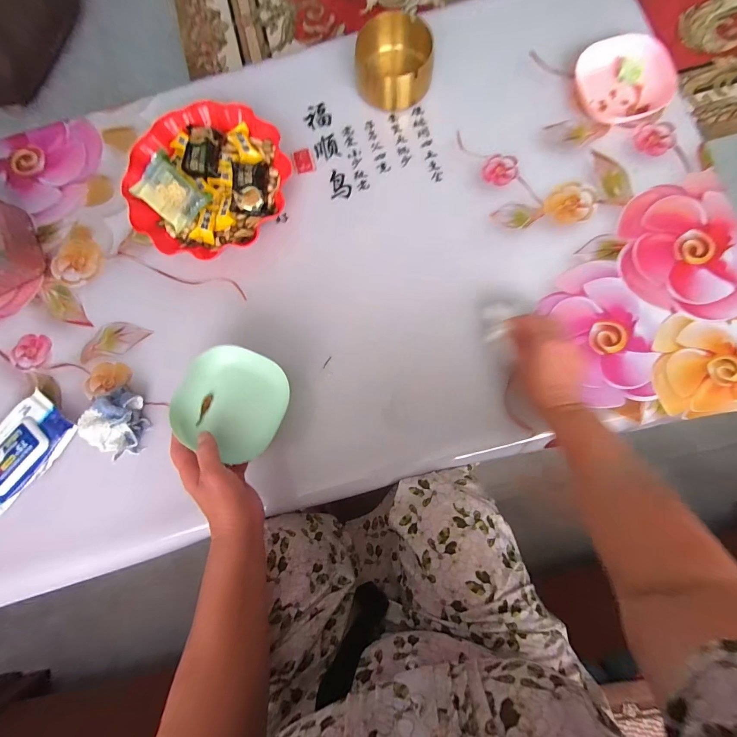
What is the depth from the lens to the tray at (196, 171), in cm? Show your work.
Edges: (122, 180), (288, 179)
Actual size across the view ≈ 24.4 cm
Apparent size = √((288 - 122)² + (180 - 179)²) = 166 px
Focal length ≈ 340 px
Distance = focal length · actual size / apparent size = 340 · 24.4 / 166 = 50.0 cm
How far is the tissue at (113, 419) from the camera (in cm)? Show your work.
Edges: (77, 424), (150, 424)
Actual size across the view ≈ 9.8 cm
Apparent size = 150 - 77 = 73 px
Distance = focal length · actual size / apparent size = 340 · 9.8 / 73 = 45.6 cm
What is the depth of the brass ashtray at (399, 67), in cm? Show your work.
Edges: (394, 10), (394, 112)
Actual size across the view ≈ 15.1 cm
Apparent size = 112 - 10 = 102 px
Distance = focal length · actual size / apparent size = 340 · 15.1 / 102 = 50.3 cm
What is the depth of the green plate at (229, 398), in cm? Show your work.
Edges: (239, 346), (193, 450)
Actual size across the view ≈ 13.6 cm
Apparent size = √((239 - 193)² + (450 - 346)²) = 114 px
Distance = focal length · actual size / apparent size = 340 · 13.6 / 114 = 40.6 cm
